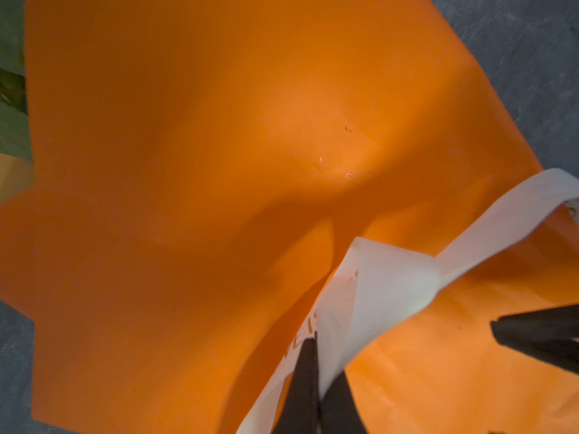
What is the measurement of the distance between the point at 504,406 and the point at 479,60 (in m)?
0.175

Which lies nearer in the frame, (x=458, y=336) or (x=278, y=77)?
(x=278, y=77)

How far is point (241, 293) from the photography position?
127mm

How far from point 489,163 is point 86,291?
20.3cm

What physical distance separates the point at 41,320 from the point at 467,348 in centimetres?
21.5

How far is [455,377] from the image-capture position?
0.121 m

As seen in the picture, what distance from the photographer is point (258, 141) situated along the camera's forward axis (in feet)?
0.340

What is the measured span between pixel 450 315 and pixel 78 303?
18.7 cm

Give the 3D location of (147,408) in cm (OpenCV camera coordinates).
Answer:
(-7.5, 9.5, 14.0)

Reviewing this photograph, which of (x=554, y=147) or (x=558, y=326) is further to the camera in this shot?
(x=554, y=147)

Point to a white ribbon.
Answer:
[387,285]

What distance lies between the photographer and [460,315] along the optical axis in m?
0.118

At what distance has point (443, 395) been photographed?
0.123m

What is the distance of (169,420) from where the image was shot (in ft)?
0.461

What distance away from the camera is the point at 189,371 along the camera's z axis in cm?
13.6

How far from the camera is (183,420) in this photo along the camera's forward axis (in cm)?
14.0

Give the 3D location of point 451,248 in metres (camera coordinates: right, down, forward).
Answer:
(0.076, 0.014, 0.108)
